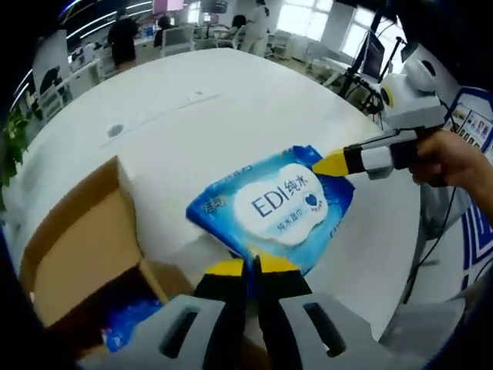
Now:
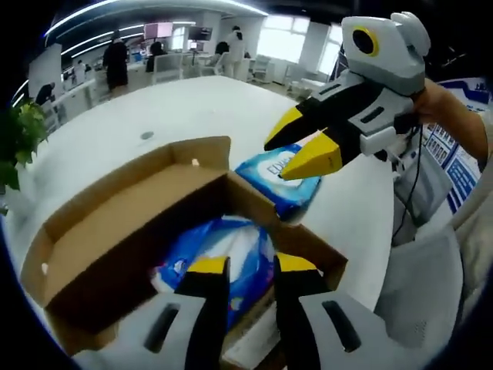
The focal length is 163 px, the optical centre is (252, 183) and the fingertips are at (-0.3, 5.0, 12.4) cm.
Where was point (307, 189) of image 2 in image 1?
[315, 246]
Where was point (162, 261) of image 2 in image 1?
[107, 327]
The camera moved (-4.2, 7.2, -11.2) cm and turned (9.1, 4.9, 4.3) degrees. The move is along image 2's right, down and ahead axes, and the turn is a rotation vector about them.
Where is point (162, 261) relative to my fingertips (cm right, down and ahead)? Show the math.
Same point in image 1: (107, 327)
Lens distortion: too large to triangulate
Depth by eye ≈ 13.1 cm
Right of the camera ≈ -9.0 cm
Down from the camera ≈ 7.8 cm
From the fingertips = (right, down, depth) − fingertips = (-9.0, 7.8, 13.1) − (-0.3, 5.0, 12.4) = (-8.7, 2.8, 0.7) cm
If I closed now, would that point be between the fingertips? no
